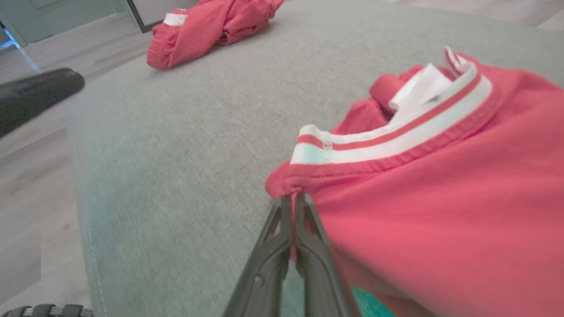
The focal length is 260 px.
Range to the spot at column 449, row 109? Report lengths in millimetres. 119 mm
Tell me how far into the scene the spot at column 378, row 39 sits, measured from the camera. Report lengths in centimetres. 26.3 cm
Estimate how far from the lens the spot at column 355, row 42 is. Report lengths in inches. 10.4 in
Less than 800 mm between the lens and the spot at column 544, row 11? nope
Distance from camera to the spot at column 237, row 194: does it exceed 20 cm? nope
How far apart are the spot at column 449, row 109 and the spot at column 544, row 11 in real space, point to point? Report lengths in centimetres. 172.0 cm
